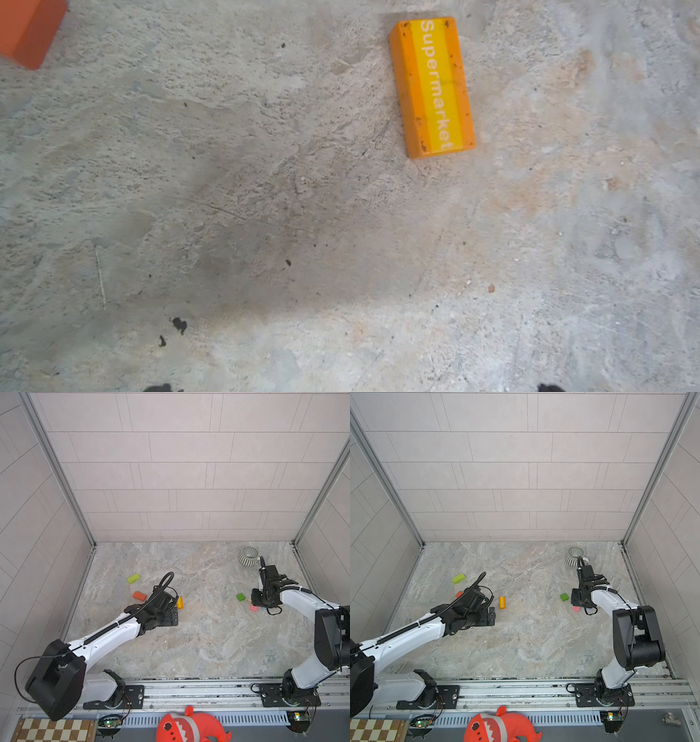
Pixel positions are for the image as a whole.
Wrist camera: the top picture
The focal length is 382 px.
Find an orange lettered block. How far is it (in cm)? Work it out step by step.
Pixel: (433, 88)
Edge pixels: (420, 20), (442, 153)
Size in pixels = sqrt((442 - 420)^2 + (153 - 20)^2) = 135 px
Actual size: about 5.8 cm
Depth = focal length * actual size / size in pixels = 382 * 5.8 / 135 = 16.4 cm
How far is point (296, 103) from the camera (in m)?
0.17
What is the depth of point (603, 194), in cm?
20.3
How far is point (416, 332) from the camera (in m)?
0.18
